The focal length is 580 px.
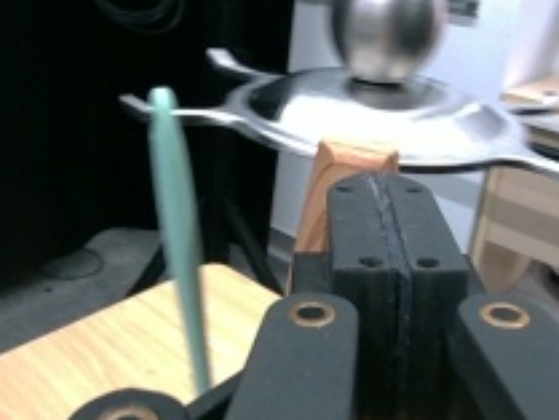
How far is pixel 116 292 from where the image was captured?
1622mm

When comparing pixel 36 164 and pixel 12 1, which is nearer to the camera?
pixel 12 1

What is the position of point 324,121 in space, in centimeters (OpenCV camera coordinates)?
(1.2, -2.3, 14.9)

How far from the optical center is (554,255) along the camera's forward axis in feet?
4.66

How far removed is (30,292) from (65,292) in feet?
0.29

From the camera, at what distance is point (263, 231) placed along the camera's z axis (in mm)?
1981

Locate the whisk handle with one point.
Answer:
(177, 210)

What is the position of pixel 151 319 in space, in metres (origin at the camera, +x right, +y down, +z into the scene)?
(-0.151, 0.130, 0.713)

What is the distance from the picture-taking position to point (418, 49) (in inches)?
5.81

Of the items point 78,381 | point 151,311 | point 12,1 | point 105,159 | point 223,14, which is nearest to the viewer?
point 78,381

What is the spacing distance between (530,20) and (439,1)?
4.638 feet

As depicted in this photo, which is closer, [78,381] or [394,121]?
[394,121]

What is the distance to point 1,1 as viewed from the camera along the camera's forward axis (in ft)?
4.25

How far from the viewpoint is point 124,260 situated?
1.77 m

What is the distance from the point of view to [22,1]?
132.9 centimetres

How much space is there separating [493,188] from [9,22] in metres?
1.23

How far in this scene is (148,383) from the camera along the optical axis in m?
0.61

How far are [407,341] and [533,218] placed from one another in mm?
1496
